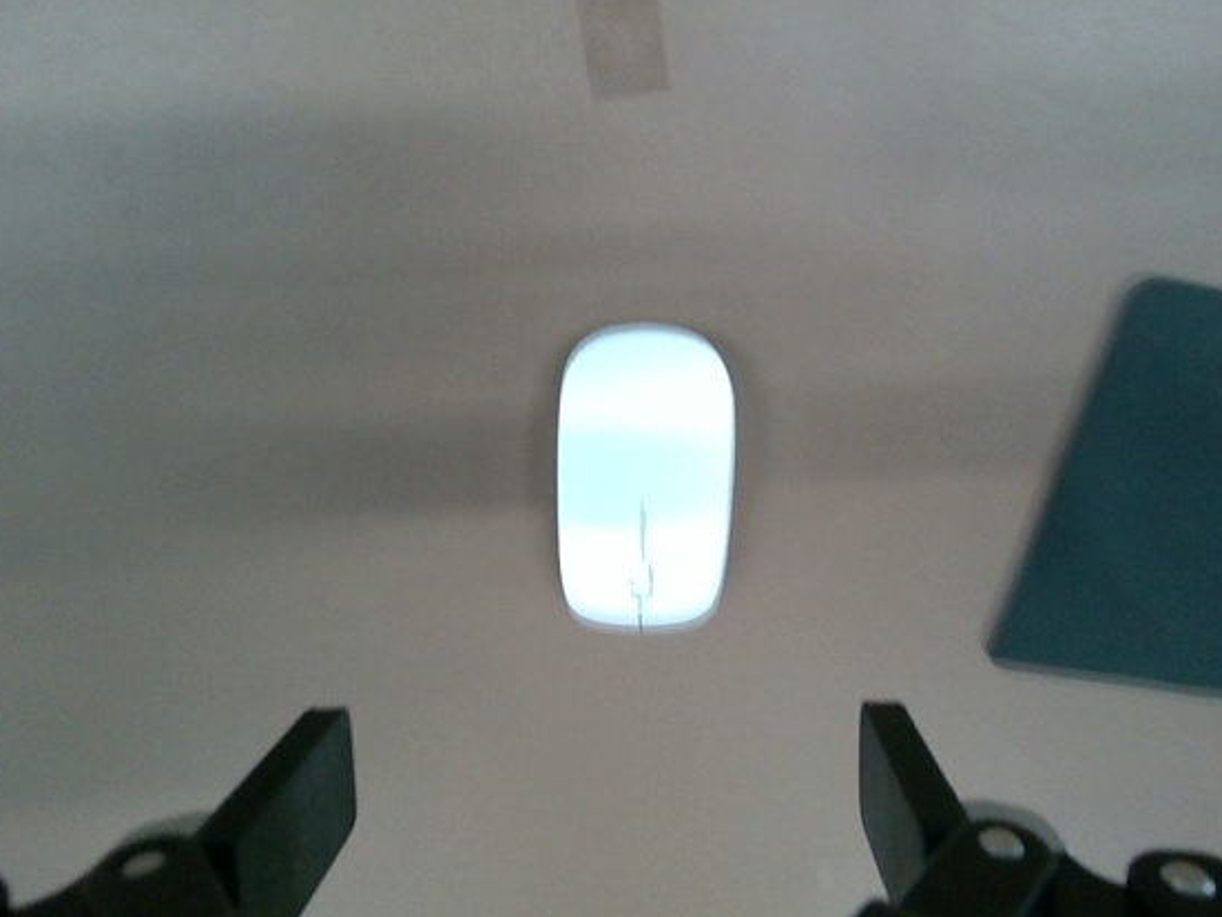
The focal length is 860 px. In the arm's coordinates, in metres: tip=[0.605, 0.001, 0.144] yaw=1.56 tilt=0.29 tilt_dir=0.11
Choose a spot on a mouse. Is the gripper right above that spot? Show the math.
Mouse: pixel (645, 481)
Where the gripper would land: (618, 435)
Gap right in the image ≈ 0.009 m
Gap up in the image ≈ -0.017 m
Image right, in the arm's axes = (cos(yaw), sin(yaw)) = (cos(1.56), sin(1.56)) = (0.011, 1.000)
Image up, in the arm's axes = (-sin(yaw), cos(yaw)) = (-1.000, 0.011)
Move = gap right × image right + gap up × image up = 0.009 × (0.011, 1.000) + (-0.017) × (-1.000, 0.011) = (0.017, 0.009) m
New position = tip + move = (0.605, 0.001) + (0.017, 0.009) = (0.622, 0.010) m
Distance to move = √(0.017² + 0.009²) = 0.019 m
Lined up (within 0.02 m)? 0.019 < 0.02, so yes
